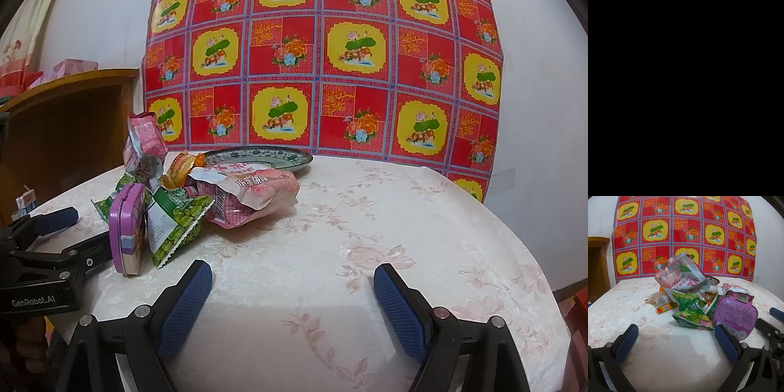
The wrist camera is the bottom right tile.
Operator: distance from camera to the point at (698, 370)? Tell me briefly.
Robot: The point at (698, 370) is at a depth of 0.065 meters.
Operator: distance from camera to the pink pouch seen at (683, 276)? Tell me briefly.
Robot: The pink pouch seen at (683, 276) is at a depth of 0.134 meters.
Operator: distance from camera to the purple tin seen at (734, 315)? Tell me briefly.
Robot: The purple tin seen at (734, 315) is at a depth of 0.098 meters.
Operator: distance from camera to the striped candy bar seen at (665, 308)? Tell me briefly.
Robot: The striped candy bar seen at (665, 308) is at a depth of 0.152 meters.
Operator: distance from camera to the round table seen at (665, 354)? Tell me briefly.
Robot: The round table seen at (665, 354) is at a depth of 0.080 meters.
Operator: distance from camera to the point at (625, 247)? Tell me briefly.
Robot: The point at (625, 247) is at a depth of 0.326 meters.
